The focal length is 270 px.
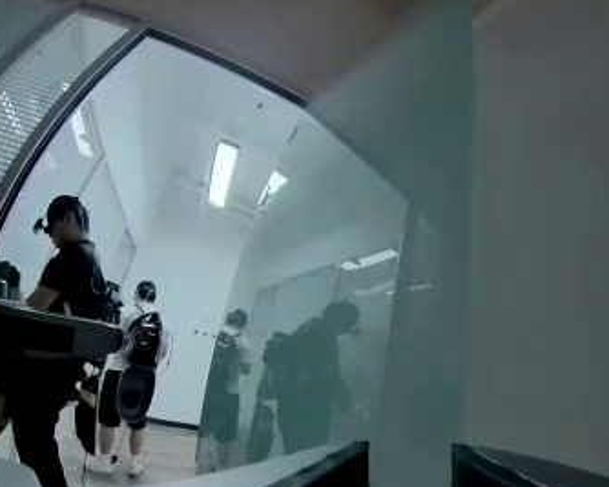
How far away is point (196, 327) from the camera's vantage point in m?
4.11

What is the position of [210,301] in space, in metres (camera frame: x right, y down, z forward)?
(-1.438, 0.824, 4.309)

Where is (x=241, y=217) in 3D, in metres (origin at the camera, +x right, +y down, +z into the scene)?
(-0.968, -0.398, 4.570)

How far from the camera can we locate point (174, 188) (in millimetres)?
4228

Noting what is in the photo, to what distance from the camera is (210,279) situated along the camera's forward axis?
4.38m

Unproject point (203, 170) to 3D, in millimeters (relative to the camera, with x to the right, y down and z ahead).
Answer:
(-1387, -996, 4017)

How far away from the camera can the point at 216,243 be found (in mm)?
4449

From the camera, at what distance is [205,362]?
404.2cm

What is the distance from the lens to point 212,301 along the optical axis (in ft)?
14.22

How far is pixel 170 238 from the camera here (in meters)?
4.16

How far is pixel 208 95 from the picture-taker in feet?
10.26

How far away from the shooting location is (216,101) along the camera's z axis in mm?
3181

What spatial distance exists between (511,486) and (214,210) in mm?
4782
